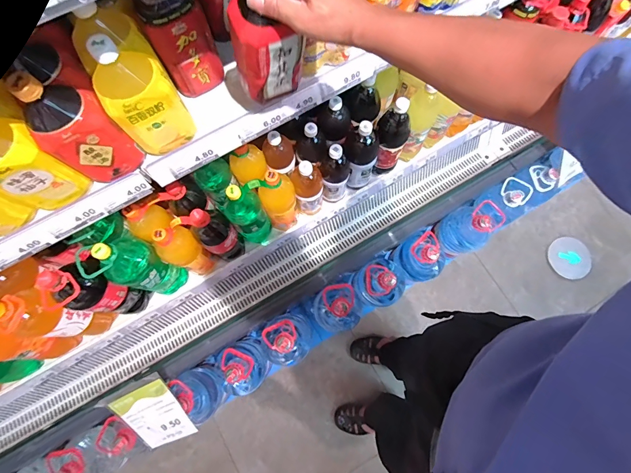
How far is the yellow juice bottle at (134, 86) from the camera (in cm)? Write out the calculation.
Edge pixels: (99, 33), (170, 151)
Physical size ≈ 20.3 cm
Apparent size = sqrt((170 - 99)^2 + (151 - 33)^2) = 138 px
Focal length ≈ 330 px
Depth = focal length * physical size / apparent size = 330 * 20.3 / 138 = 48.5 cm
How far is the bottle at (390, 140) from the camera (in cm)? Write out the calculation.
Edge pixels: (395, 101), (393, 168)
Physical size ≈ 17.7 cm
Apparent size = sqrt((395 - 393)^2 + (168 - 101)^2) = 67 px
Depth = focal length * physical size / apparent size = 330 * 17.7 / 67 = 87.2 cm
